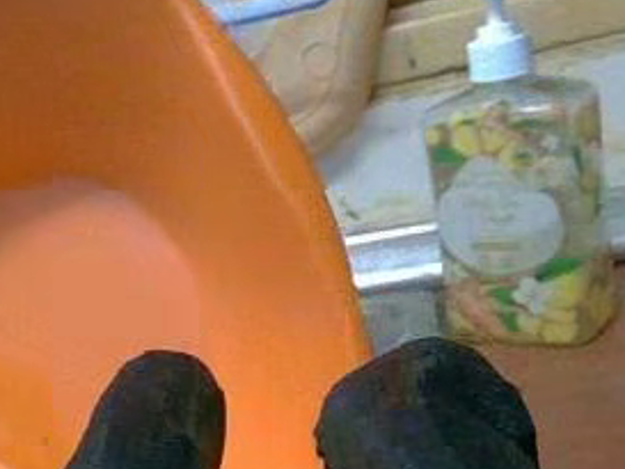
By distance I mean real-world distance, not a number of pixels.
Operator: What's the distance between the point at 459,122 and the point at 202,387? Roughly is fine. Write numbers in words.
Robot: thirty-eight centimetres
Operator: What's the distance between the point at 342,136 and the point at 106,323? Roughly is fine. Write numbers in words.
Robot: thirty-five centimetres
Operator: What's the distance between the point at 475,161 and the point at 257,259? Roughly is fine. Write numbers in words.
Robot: twenty-seven centimetres
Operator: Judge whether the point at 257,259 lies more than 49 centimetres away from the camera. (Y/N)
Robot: N
